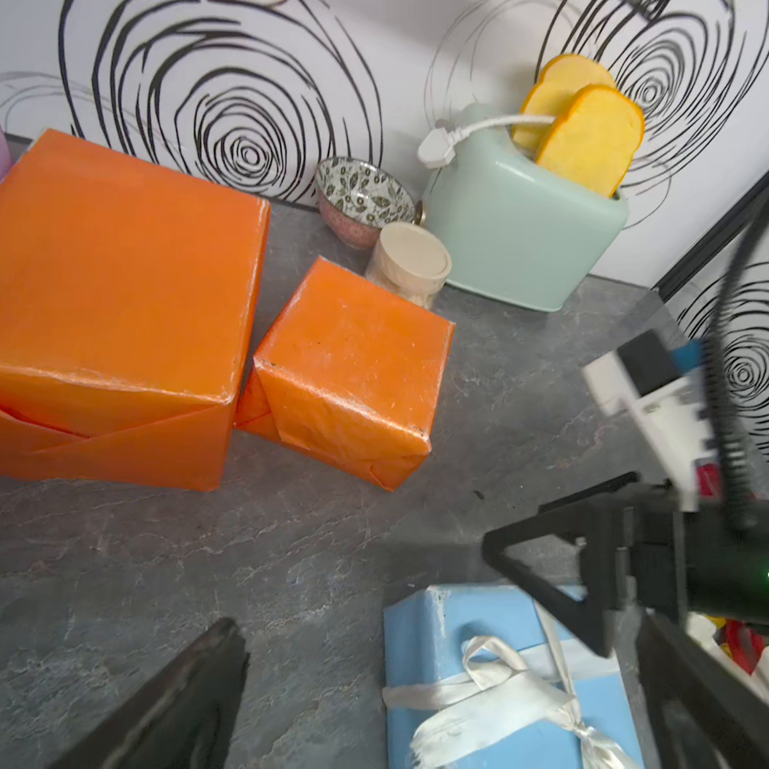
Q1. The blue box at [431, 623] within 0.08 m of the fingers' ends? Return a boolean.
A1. False

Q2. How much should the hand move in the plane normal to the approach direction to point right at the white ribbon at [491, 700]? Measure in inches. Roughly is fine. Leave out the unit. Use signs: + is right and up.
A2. 1, -6

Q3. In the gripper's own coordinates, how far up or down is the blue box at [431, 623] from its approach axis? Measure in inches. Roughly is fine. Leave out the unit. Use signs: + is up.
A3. -5

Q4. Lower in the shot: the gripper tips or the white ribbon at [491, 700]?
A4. The white ribbon at [491, 700]

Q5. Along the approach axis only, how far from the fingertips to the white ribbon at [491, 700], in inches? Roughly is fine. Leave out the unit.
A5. 3

